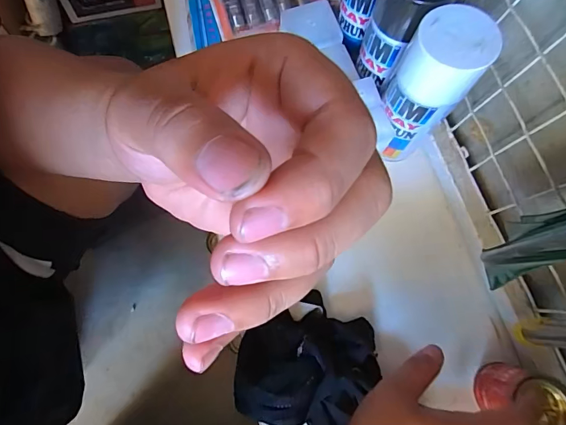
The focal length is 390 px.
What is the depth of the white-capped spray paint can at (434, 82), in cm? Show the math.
Edge pixels: (497, 24), (383, 158)
Physical size: about 17.5 cm
Size in the image = sqrt((497 - 383)^2 + (158 - 24)^2) = 176 px
Depth = focal length * physical size / size in the image = 390 * 17.5 / 176 = 38.8 cm
